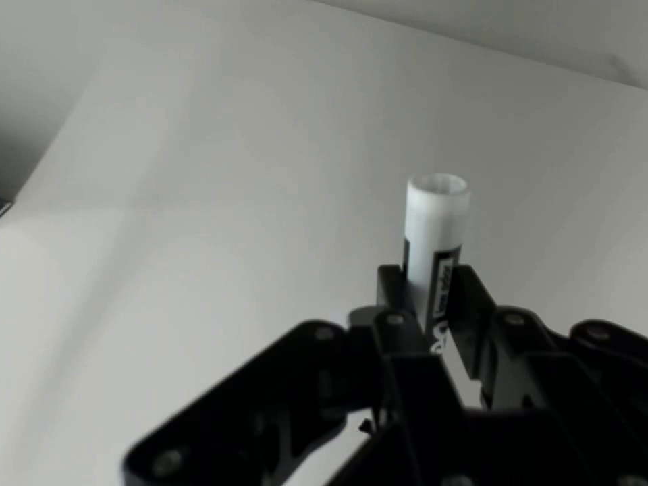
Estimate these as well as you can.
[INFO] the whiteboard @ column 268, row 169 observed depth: 29.2 centimeters
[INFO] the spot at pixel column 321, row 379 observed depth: 11.2 centimeters
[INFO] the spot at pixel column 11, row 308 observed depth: 24.0 centimeters
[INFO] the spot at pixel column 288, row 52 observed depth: 35.5 centimeters
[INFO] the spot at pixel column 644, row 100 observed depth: 33.4 centimeters
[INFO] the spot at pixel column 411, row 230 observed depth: 14.9 centimeters
